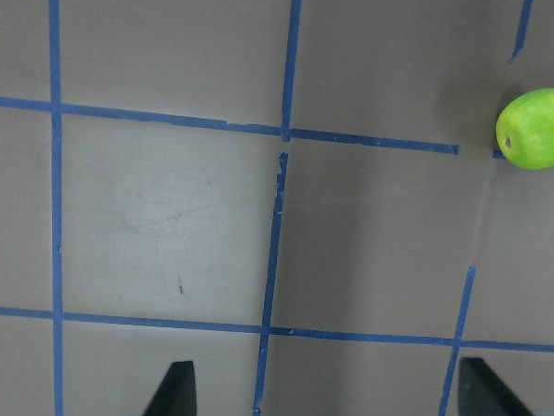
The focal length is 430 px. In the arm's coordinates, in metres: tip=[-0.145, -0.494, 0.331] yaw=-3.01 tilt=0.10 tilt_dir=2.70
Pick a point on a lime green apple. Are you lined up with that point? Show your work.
Lime green apple: pixel (542, 127)
Going straight down, the gripper lands at: (279, 215)
Offset right in the image ≈ 0.253 m
Offset up in the image ≈ 0.091 m
Image right, in the arm's axes = (cos(yaw), sin(yaw)) = (cos(-3.01), sin(-3.01)) = (-0.991, -0.131)
Image up, in the arm's axes = (-sin(yaw), cos(yaw)) = (0.131, -0.991)
Move = offset right · image right + offset up · image up = 0.253 · (-0.991, -0.131) + 0.091 · (0.131, -0.991) = (-0.239, -0.123) m
Goal = tip + move = (-0.145, -0.494) + (-0.239, -0.123) = (-0.384, -0.617) m
Length of the move = √((-0.239)² + (-0.123)²) = 0.269 m
Lined up (within 0.02 m)? 0.269 ≥ 0.02, so no
